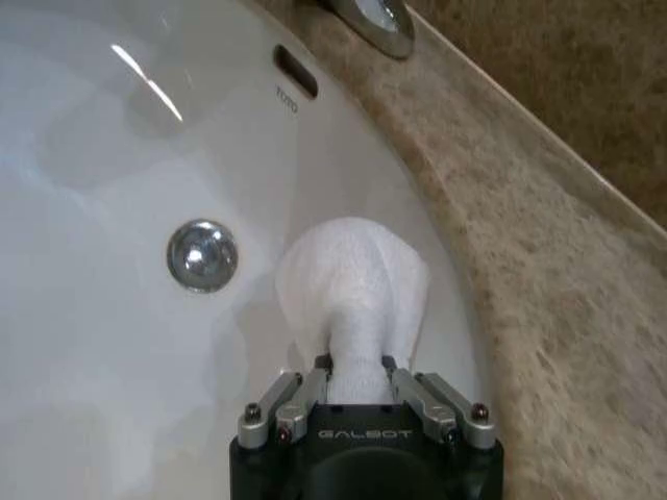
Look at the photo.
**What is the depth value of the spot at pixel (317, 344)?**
Close to 21.1 cm.

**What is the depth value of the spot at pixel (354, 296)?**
Close to 20.4 cm.

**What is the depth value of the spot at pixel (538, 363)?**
Close to 17.3 cm.

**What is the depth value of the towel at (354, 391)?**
Close to 16.9 cm.

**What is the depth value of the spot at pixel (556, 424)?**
Close to 16.0 cm.

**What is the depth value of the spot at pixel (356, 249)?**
Close to 21.5 cm.

